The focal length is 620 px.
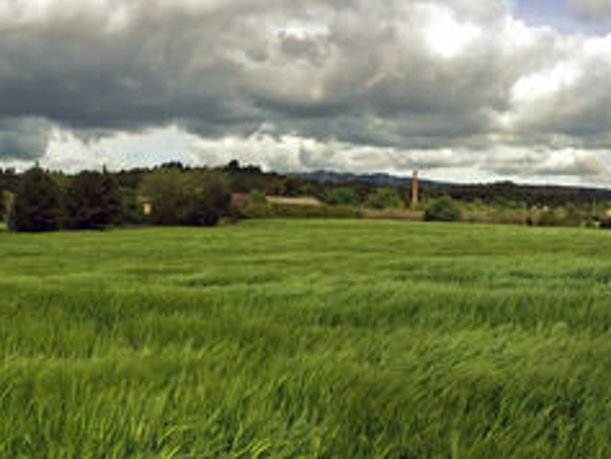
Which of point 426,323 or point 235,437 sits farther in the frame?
point 426,323

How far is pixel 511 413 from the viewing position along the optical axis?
2351 mm

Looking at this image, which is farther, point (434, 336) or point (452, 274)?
point (452, 274)

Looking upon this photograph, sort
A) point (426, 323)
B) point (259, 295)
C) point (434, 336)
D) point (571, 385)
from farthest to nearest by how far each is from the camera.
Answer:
point (259, 295) → point (426, 323) → point (434, 336) → point (571, 385)

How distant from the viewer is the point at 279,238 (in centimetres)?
4961

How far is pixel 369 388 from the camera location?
251cm

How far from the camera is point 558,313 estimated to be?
520 cm

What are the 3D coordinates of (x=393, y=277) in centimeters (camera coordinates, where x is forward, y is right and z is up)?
(1059, 144, -84)

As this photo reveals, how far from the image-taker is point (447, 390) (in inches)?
100

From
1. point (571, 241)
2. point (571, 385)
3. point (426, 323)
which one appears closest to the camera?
point (571, 385)

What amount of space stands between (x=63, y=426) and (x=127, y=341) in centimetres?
165

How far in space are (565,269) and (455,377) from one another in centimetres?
987

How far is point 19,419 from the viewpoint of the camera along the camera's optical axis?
6.67 feet

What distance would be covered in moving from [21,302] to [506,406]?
13.3 ft

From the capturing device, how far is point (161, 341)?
3.69 m

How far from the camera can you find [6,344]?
11.0ft

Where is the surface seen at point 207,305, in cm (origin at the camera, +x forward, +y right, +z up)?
(532, -88, -68)

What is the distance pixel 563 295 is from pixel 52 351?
16.1 ft

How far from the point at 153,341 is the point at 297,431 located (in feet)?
5.94

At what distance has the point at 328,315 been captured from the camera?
4922 mm

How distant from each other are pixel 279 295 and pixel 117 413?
429 cm

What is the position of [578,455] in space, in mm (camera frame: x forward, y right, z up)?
(2011, 865, -727)

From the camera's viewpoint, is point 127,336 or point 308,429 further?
point 127,336
